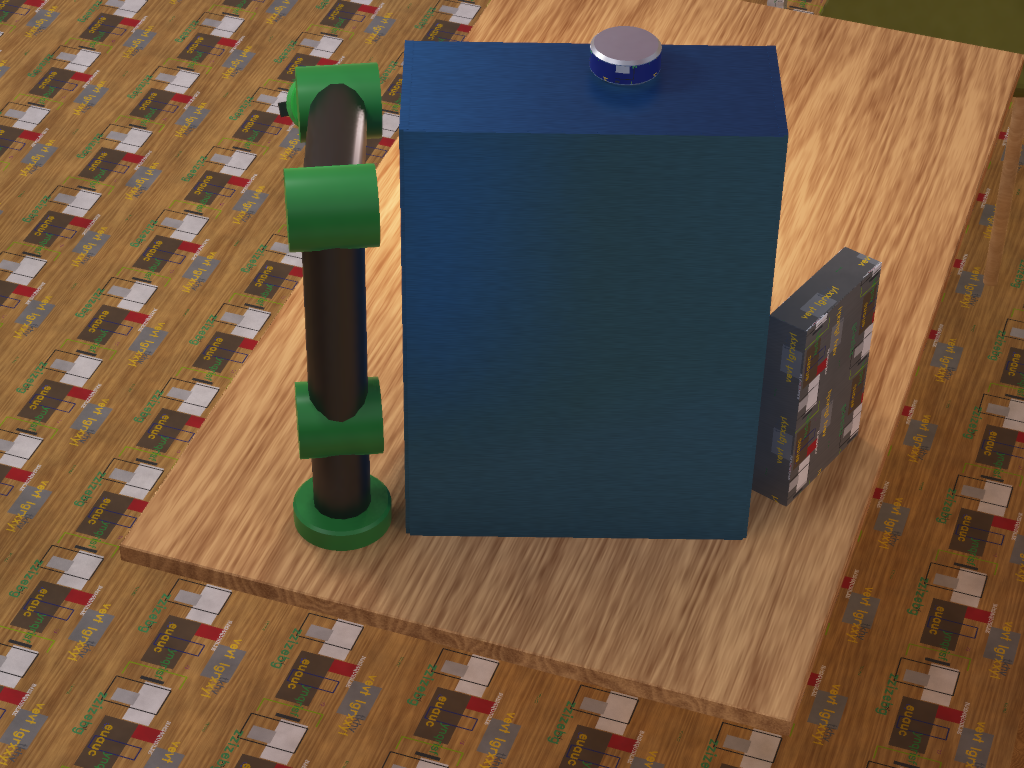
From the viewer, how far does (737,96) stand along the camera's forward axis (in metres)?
2.923

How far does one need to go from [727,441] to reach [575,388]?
214 mm

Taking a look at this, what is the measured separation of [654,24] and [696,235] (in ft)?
4.487

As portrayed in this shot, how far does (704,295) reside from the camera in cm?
300.9

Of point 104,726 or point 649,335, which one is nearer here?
point 649,335

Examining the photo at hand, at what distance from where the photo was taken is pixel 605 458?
10.432 ft

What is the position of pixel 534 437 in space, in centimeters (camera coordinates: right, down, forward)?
(2.9, 6.8, 315.7)

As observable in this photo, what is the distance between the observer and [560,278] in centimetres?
299.3

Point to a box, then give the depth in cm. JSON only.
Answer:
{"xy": [815, 375], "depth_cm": 321.2}

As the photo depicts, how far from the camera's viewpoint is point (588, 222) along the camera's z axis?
293.9cm

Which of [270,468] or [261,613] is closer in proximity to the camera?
[270,468]

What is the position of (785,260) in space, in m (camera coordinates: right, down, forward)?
(0.412, -0.186, 3.740)

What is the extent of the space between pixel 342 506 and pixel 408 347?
0.276m

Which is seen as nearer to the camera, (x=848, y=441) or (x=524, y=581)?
(x=524, y=581)

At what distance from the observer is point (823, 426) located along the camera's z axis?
10.865 feet

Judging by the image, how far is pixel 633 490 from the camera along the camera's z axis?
321.5cm

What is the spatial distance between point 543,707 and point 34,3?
7.769ft

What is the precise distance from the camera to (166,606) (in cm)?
408.9
